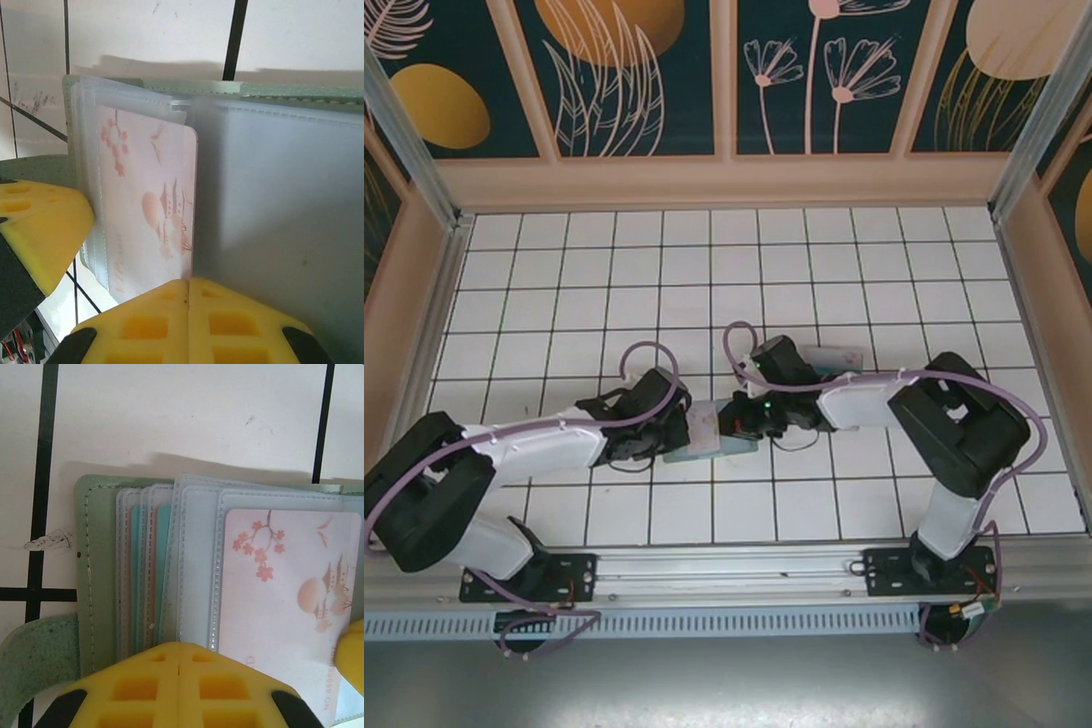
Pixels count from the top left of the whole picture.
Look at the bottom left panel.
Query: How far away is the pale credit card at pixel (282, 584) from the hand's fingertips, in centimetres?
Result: 4.2 centimetres
